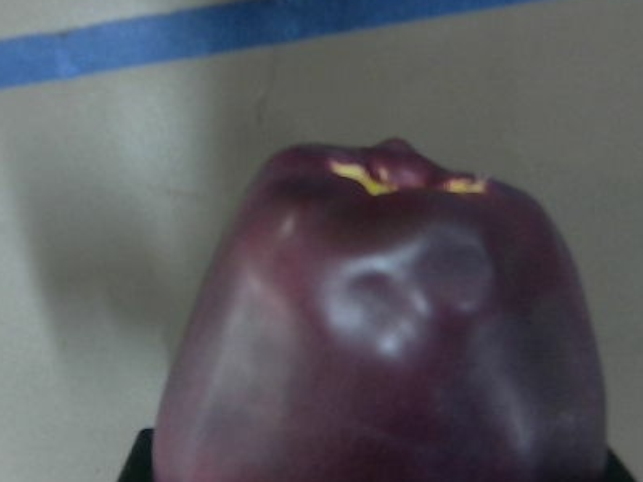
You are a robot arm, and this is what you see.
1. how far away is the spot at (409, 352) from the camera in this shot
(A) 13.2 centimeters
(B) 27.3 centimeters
(A) 13.2 centimeters
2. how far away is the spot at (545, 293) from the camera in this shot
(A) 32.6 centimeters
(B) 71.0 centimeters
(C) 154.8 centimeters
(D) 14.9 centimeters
(D) 14.9 centimeters
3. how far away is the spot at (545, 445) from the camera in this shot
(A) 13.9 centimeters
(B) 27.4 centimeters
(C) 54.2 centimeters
(A) 13.9 centimeters
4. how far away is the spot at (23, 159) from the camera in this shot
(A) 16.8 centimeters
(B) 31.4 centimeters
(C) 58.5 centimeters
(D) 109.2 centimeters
(A) 16.8 centimeters
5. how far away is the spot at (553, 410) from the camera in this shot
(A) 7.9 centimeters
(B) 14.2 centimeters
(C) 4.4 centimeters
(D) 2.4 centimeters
(B) 14.2 centimeters
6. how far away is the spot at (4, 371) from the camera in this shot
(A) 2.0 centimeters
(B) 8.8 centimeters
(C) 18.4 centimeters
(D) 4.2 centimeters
(C) 18.4 centimeters
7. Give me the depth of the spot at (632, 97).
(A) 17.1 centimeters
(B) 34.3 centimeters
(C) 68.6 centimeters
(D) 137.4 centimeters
(A) 17.1 centimeters
